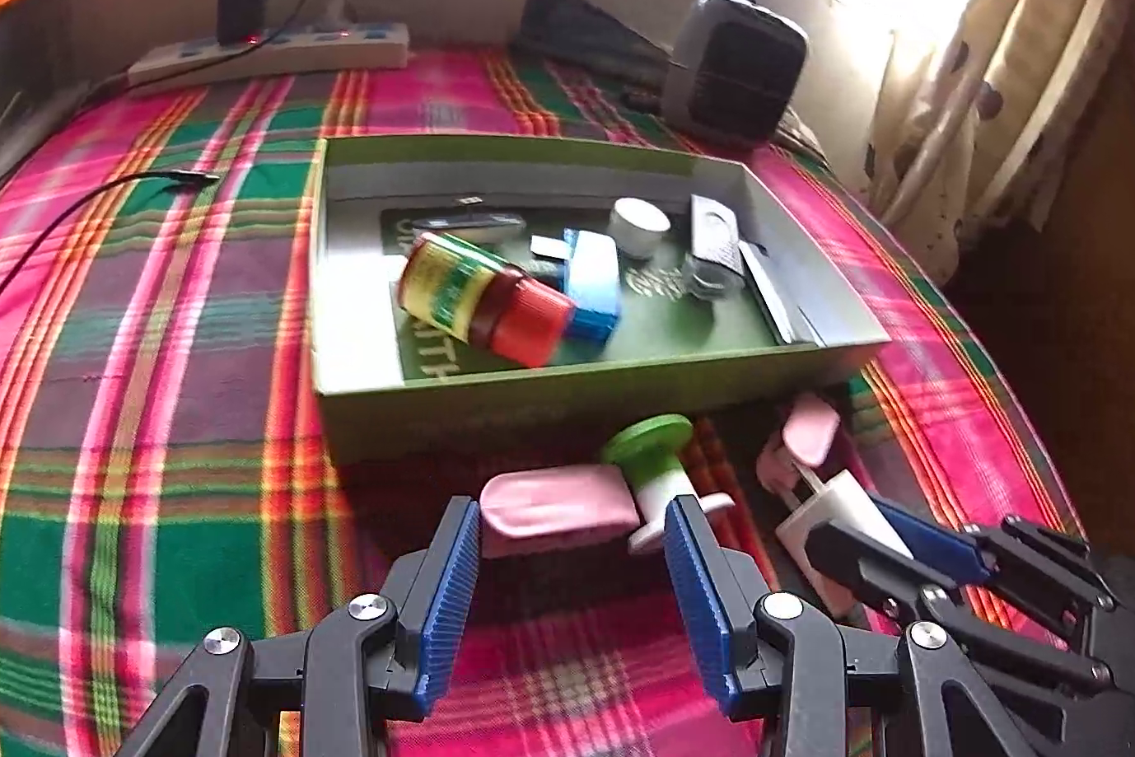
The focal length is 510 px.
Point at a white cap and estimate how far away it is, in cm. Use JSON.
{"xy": [637, 225], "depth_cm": 22.8}
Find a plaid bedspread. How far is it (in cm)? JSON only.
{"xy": [161, 299], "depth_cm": 15.6}
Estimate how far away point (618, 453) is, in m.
0.144
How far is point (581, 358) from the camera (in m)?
0.190
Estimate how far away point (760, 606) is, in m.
0.075
